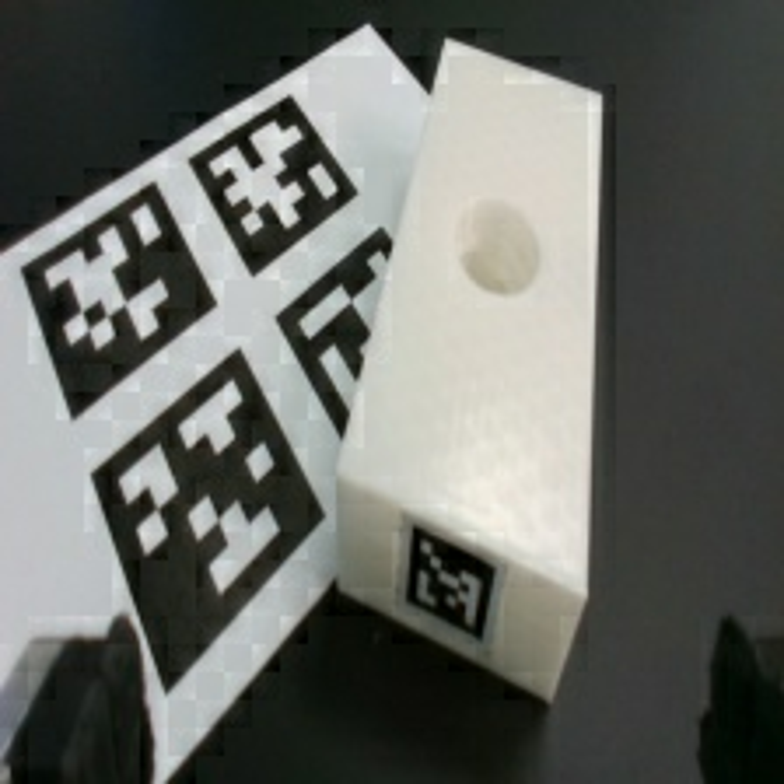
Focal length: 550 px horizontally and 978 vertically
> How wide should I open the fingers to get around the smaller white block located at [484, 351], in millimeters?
Looks like 60 mm.
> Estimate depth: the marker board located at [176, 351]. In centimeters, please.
I'd estimate 18.0 cm.
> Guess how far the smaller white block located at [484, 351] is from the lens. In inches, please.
5.8 in.
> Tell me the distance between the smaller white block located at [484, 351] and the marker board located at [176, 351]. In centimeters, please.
Looks like 10.0 cm.
